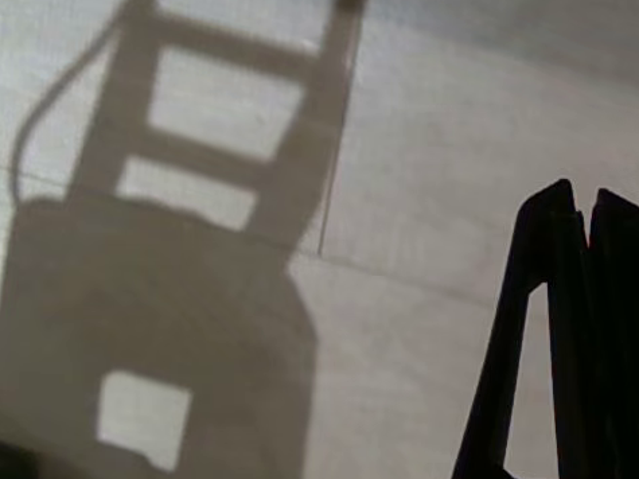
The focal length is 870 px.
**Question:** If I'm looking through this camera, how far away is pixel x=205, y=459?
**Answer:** That's 20.7 in.

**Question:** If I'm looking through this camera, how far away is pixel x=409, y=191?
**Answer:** That's 17.0 in.

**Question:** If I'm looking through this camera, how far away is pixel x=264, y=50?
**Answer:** That's 17.2 in.

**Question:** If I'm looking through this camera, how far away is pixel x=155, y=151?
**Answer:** That's 18.7 in.

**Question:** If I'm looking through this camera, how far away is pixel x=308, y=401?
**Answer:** That's 19.3 in.

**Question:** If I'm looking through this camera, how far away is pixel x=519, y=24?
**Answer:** That's 15.2 in.

